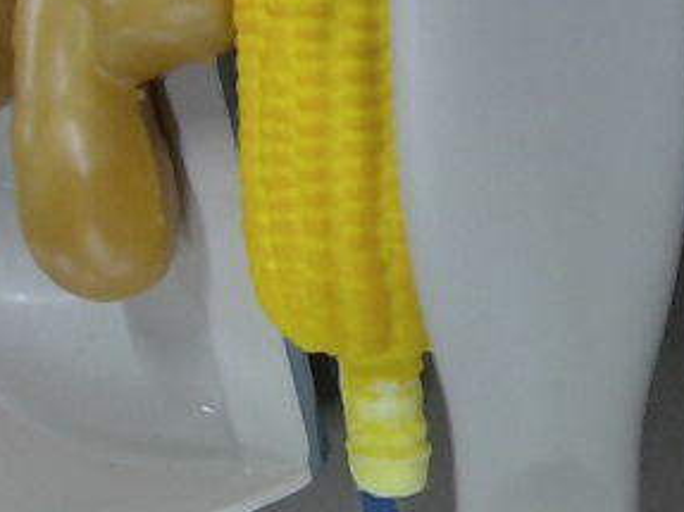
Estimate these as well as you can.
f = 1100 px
**Can you tell how far the corn at (318, 108) is from the camera? In m, please. Tell me briefly.**
0.164m or so.

**How far from the camera would you say the spot at pixel (620, 484) is? In m, please. Tell me briefly.**
0.120m from the camera.

**Say the depth of the spot at pixel (542, 382). In m, please. Tell me briefly.**
0.119m from the camera.

**How much further from the lens than the spot at pixel (530, 153) is the spot at pixel (313, 196)? In m, please. Tell me briefly.**
Estimated 0.048m.

**Can you tell me which is farther away, the spot at pixel (601, 44) or the spot at pixel (146, 327)? Tell me briefly.**
the spot at pixel (146, 327)

**What's the distance to the spot at pixel (594, 239) from the camera position? In m, please. Tell me briefly.**
Close to 0.117m.

**Length of the straight line joining the spot at pixel (594, 239) and the corn at (318, 108)? In m, please. Tell me briefly.**
I'd say 0.059m.

